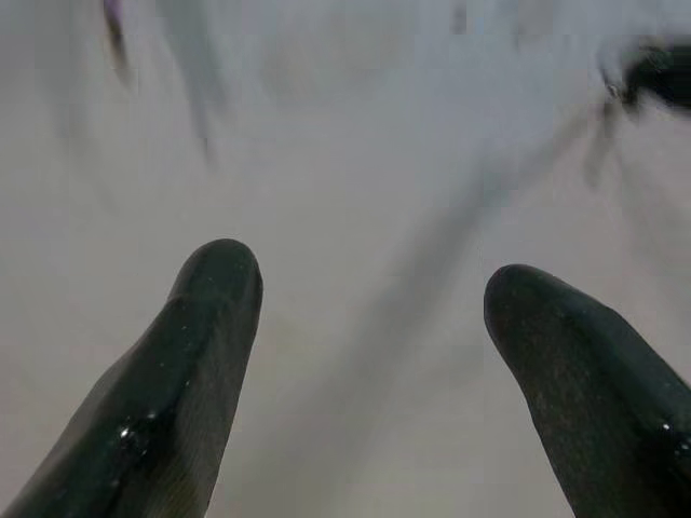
| closest between the surface at (640, 250) and the surface at (172, 98) | surface at (172, 98) |
| camera range to the surface at (253, 268) (centimeters) | 9.8 |
| lens-to-surface at (299, 141) distance (centimeters) | 25.8 |
| estimated depth of the surface at (540, 430) (centimeters) | 8.3 |
| which farther the surface at (325, 299) or the surface at (170, 96) | surface at (325, 299) |
| distance the surface at (325, 299) to the surface at (170, 96) (centimeters) | 16.3 |
| the surface at (172, 98) to the surface at (299, 141) dist (centimeters) | 7.2 |
